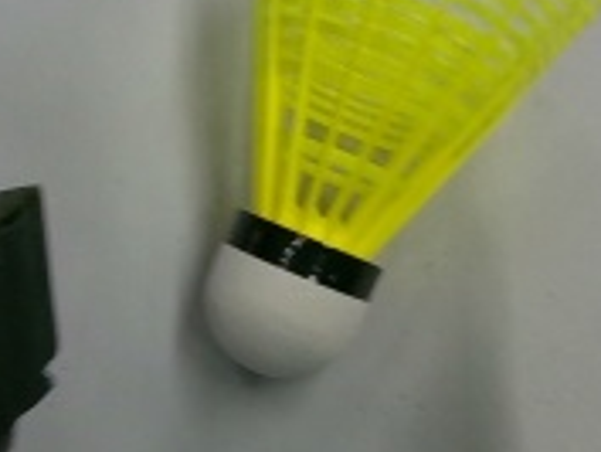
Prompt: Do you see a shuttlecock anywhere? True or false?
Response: true

